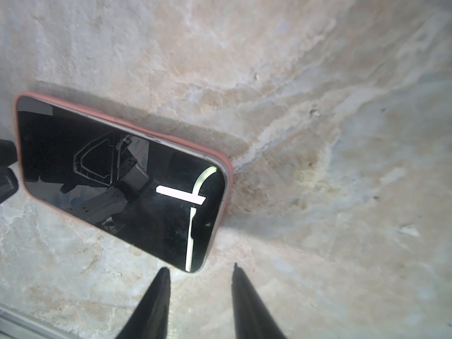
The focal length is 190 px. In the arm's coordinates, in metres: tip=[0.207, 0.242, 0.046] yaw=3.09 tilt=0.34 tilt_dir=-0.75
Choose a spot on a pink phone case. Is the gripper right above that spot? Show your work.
Pink phone case: at (54, 100)
Spot straight below the gripper: (209, 246)
Error right in the picture ≈ -0.100 m
Error up in the picture ≈ 0.083 m
Picture right, in the arm's axes = (cos(yaw), sin(yaw)) = (cos(3.09), sin(3.09)) = (-0.999, 0.052)
Picture up, in the arm's axes = (-sin(yaw), cos(yaw)) = (-0.052, -0.999)
Move = error right × picture right + error up × picture up = -0.100 × (-0.999, 0.052) + 0.083 × (-0.052, -0.999) = (0.096, -0.088) m
Target = tip + move = (0.207, 0.242) + (0.096, -0.088) = (0.303, 0.154) m
Length of the move = √(0.096² + (-0.088)²) = 0.130 m
Lined up (within 0.02 m)? 0.130 ≥ 0.02, so no
